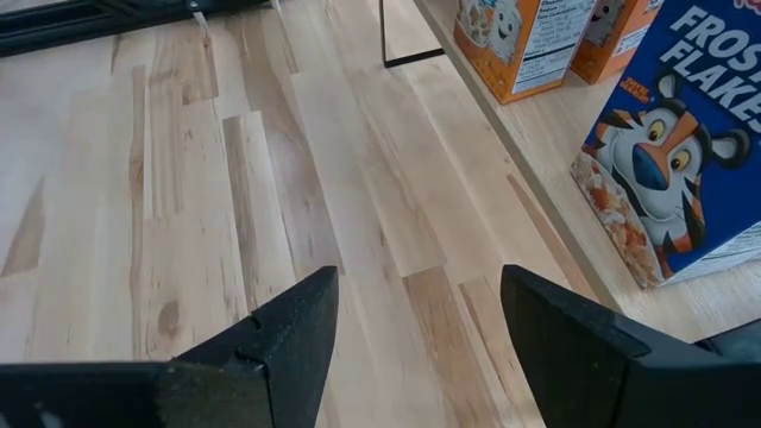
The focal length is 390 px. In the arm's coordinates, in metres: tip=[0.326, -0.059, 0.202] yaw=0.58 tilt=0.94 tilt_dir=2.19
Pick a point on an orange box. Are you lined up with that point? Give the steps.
Orange box: at (516, 35)
Going straight down, the gripper lands at: (416, 396)
Error right in the picture ≈ 0.055 m
Error up in the picture ≈ 0.143 m
Picture right, in the arm's axes = (cos(yaw), sin(yaw)) = (cos(0.58), sin(0.58)) = (0.836, 0.548)
Picture up, in the arm's axes = (-sin(yaw), cos(yaw)) = (-0.548, 0.836)
Move = error right × picture right + error up × picture up = 0.055 × (0.836, 0.548) + 0.143 × (-0.548, 0.836) = (-0.032, 0.150) m
Target = tip + move = (0.326, -0.059) + (-0.032, 0.150) = (0.294, 0.091) m
Length of the move = √((-0.032)² + 0.150²) = 0.153 m
Lined up (within 0.02 m)? 0.153 ≥ 0.02, so no
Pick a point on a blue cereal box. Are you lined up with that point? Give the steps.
Blue cereal box: at (667, 167)
Going straight down, the gripper lands at: (416, 396)
Error right in the picture ≈ 0.093 m
Error up in the picture ≈ 0.049 m
Picture right, in the arm's axes = (cos(yaw), sin(yaw)) = (cos(0.58), sin(0.58)) = (0.836, 0.548)
Picture up, in the arm's axes = (-sin(yaw), cos(yaw)) = (-0.548, 0.836)
Move = error right × picture right + error up × picture up = 0.093 × (0.836, 0.548) + 0.049 × (-0.548, 0.836) = (0.051, 0.092) m
Target = tip + move = (0.326, -0.059) + (0.051, 0.092) = (0.377, 0.033) m
Length of the move = √(0.051² + 0.092²) = 0.105 m
Lined up (within 0.02 m)? 0.105 ≥ 0.02, so no
